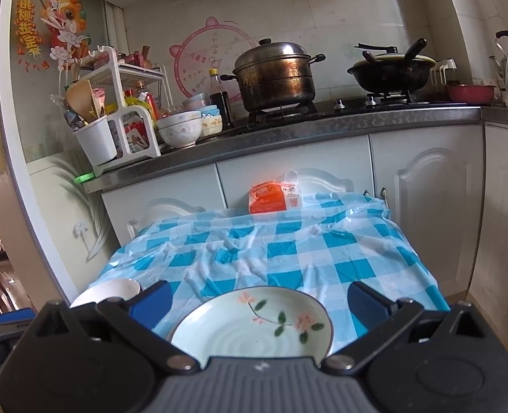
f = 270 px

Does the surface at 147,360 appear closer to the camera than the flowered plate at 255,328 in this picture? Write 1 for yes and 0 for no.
1
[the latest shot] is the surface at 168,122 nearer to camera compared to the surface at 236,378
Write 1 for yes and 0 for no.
0
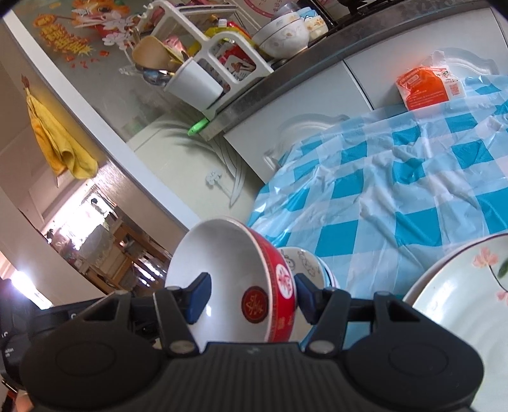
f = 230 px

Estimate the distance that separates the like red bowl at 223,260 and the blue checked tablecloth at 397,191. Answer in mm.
223 mm
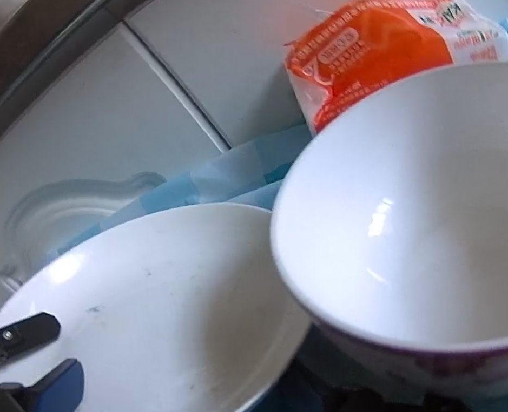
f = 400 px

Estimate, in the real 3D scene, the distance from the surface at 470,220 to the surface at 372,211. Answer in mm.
41 mm
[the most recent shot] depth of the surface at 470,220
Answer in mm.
142 mm
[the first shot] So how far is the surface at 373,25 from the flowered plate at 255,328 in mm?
1227 mm
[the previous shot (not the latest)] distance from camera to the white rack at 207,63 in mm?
471 mm
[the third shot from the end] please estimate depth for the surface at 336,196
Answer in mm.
645 mm
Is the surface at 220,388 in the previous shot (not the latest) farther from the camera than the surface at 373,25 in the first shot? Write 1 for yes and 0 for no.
0
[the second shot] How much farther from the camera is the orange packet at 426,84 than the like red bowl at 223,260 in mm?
83 mm
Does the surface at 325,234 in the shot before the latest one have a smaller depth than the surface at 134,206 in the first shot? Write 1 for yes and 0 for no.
1
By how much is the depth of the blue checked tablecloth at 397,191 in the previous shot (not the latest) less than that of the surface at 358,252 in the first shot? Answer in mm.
159 mm
